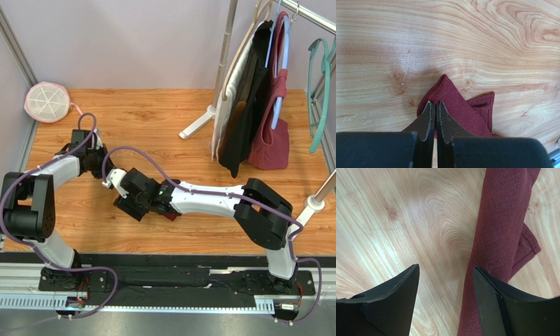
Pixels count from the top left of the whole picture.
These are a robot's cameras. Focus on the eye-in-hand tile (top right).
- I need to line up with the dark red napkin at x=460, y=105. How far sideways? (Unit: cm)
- Right 3.1 cm
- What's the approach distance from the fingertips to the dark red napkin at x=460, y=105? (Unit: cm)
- 2.4 cm
